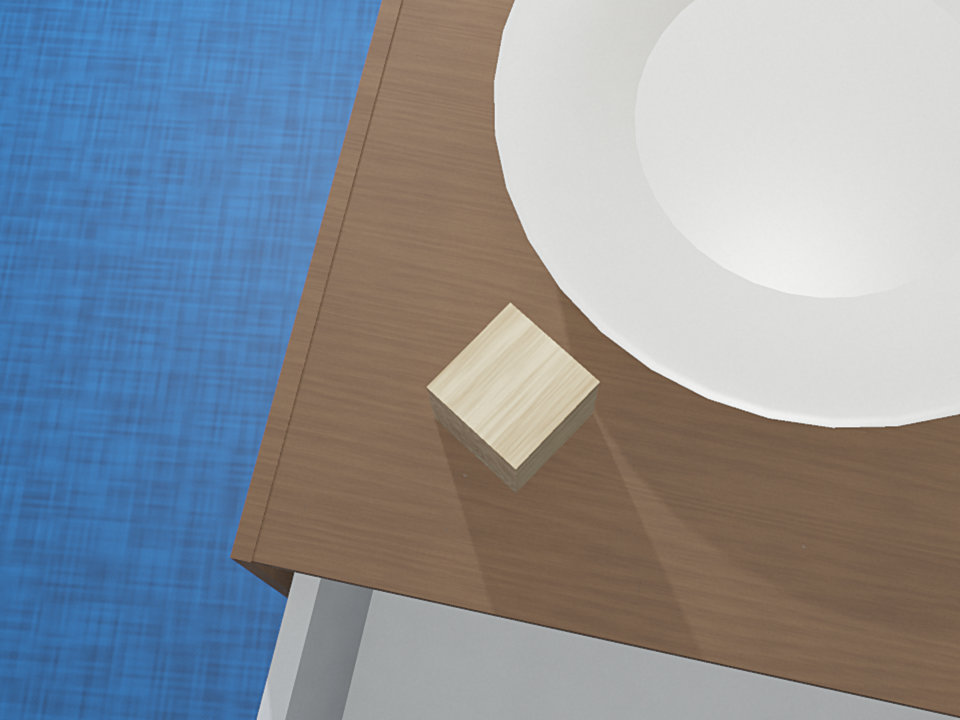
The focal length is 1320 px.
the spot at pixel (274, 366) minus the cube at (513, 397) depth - 38.3 centimetres
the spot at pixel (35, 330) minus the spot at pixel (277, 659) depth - 34.3 centimetres
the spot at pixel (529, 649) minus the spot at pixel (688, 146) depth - 11.9 centimetres
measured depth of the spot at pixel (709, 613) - 35.1 centimetres
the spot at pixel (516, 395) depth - 33.7 centimetres
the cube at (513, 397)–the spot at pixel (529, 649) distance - 19.6 centimetres
